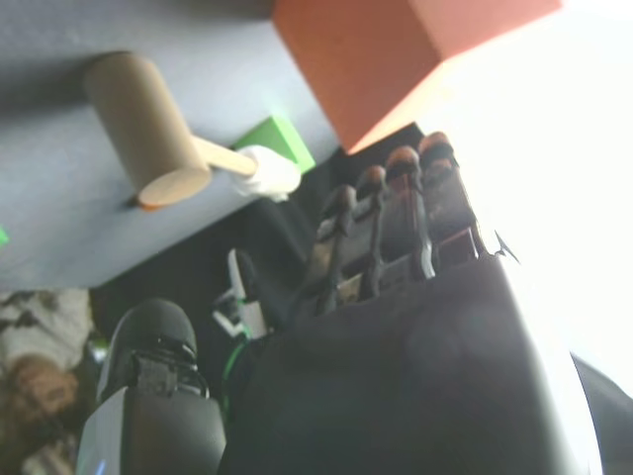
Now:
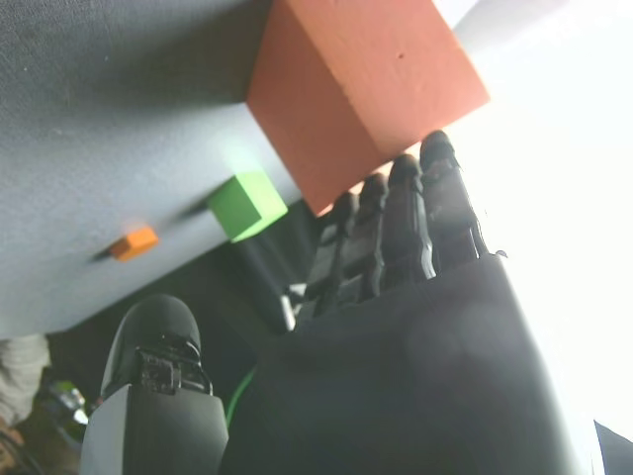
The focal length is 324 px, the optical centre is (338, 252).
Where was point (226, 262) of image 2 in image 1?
[252, 223]
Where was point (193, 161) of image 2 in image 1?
[219, 97]
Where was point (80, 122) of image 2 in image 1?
[95, 28]
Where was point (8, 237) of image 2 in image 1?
[31, 173]
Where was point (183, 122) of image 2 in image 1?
[208, 41]
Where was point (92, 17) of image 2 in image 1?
out of view
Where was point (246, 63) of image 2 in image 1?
out of view
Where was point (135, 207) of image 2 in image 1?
hidden
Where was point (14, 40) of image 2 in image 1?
out of view
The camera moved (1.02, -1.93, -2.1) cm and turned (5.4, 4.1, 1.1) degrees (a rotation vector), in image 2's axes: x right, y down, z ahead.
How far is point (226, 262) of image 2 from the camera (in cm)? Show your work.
In image 1: (252, 223)
Lens distortion: small
Corrected for the turn = (252, 223) rotated by (-5.4, -4.1, -1.1) degrees = (227, 255)
Disparity in y = 255 - 262 = -7 px, too small to triangulate
Depth by eye ≈ 88.0 cm
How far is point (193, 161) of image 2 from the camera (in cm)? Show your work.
In image 1: (219, 97)
Lens distortion: small
Corrected for the turn = (219, 97) rotated by (-5.4, -4.1, -1.1) degrees = (195, 132)
Disparity in y = 132 - 161 = -29 px
Pixels from centre = 132 - 252 = -120 px
Depth = (focal length * move down - pixels from centre * move ahead) / disparity = (324 * (-1.93) - (-120) * (-2.1)) / (-29) = (-625.32 - 252) / (-29) = -877.32 / (-29) = 30.3 cm
